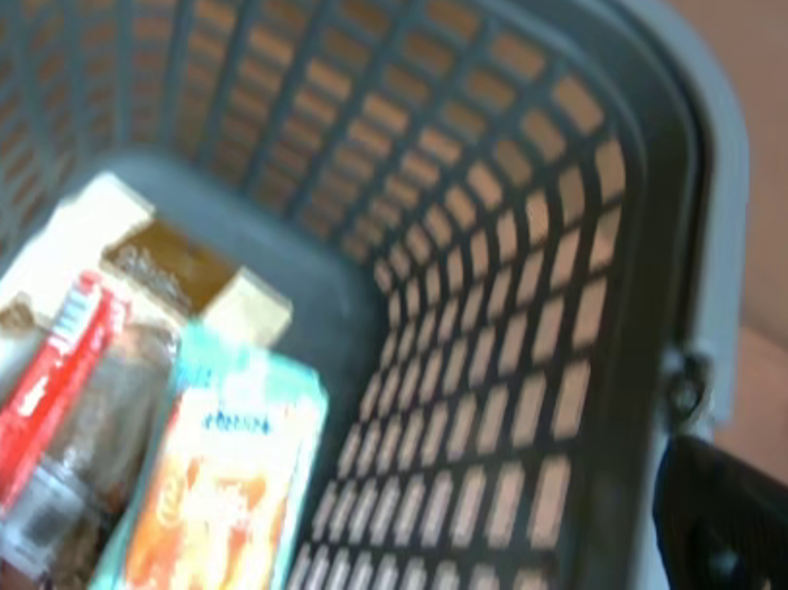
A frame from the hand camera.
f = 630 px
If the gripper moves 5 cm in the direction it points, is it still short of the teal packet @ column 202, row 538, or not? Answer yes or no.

Yes.

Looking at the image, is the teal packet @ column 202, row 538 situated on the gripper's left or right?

Left.

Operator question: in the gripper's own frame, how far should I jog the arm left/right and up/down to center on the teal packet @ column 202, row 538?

Left 4.1 cm; down 12.7 cm.

